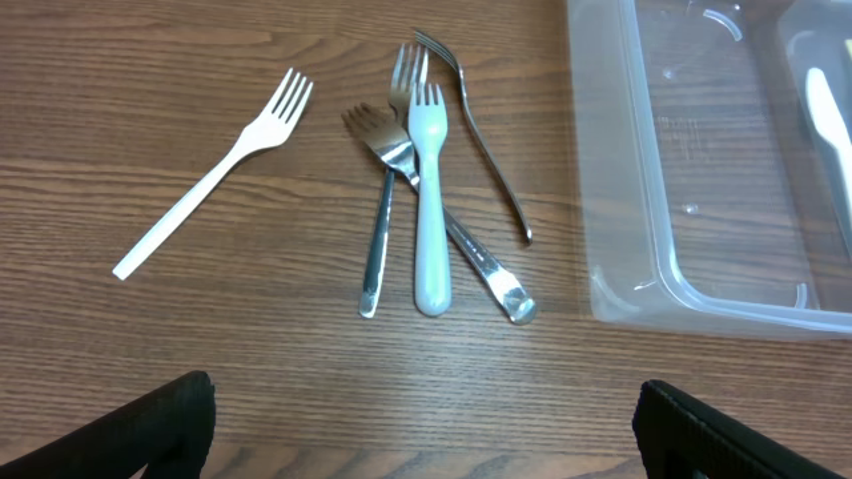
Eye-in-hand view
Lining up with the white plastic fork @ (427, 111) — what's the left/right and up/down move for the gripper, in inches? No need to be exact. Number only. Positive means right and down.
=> 0, -1
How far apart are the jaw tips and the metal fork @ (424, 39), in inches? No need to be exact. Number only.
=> 12
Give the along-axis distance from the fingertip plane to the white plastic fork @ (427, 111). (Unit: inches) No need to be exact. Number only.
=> 9
